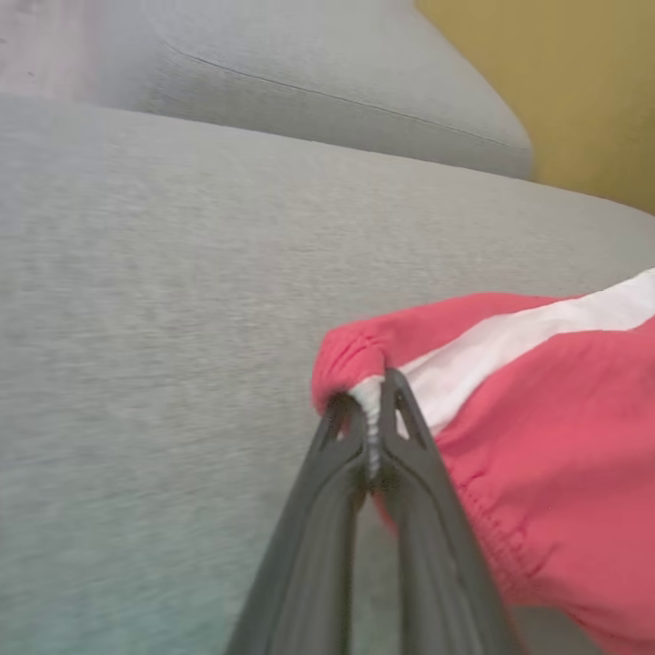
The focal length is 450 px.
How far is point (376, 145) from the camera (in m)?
0.515
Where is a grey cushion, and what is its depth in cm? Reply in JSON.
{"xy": [331, 71], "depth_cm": 47.7}
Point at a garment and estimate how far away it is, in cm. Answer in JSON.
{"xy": [602, 387], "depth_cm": 16.8}
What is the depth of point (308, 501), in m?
0.070
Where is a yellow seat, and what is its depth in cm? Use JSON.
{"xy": [647, 85], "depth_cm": 57.9}
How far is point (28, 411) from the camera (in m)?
0.117
